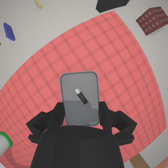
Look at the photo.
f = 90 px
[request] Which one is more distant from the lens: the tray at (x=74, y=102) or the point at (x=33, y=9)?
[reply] The point at (x=33, y=9).
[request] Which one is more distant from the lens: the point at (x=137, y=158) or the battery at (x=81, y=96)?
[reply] The point at (x=137, y=158).
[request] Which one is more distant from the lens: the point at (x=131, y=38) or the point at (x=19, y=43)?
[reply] The point at (x=19, y=43).
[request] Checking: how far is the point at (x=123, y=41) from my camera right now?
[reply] 250 mm.
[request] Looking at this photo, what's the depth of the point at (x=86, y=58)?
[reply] 251 mm.
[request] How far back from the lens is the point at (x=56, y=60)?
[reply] 248 mm.
